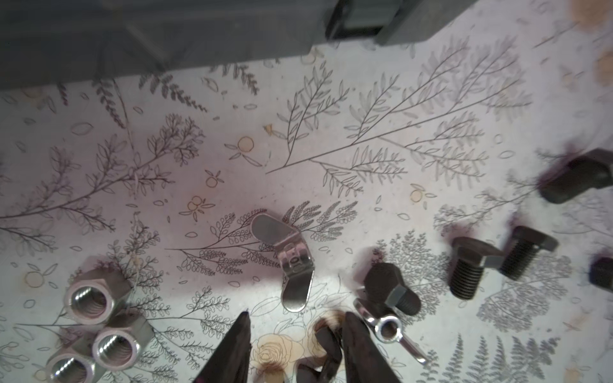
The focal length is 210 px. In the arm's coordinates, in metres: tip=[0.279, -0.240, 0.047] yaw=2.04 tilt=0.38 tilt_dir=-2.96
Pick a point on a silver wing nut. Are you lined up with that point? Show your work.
Silver wing nut: pixel (291, 262)
Where the gripper would land: (290, 293)
Gap right in the picture ≈ 0.001 m
Gap up in the picture ≈ 0.017 m
Picture right, in the arm's axes = (cos(yaw), sin(yaw)) = (cos(2.04), sin(2.04)) = (-0.452, 0.892)
Picture up, in the arm's axes = (-sin(yaw), cos(yaw)) = (-0.892, -0.452)
Move = gap right * picture right + gap up * picture up = 0.001 * (-0.452, 0.892) + 0.017 * (-0.892, -0.452) = (-0.016, -0.007) m
Target = tip + move = (0.279, -0.240) + (-0.016, -0.007) = (0.263, -0.247) m
Distance to move = sqrt((-0.016)^2 + (-0.007)^2) = 0.017 m
Lined up (within 0.02 m)? 0.017 < 0.02, so yes
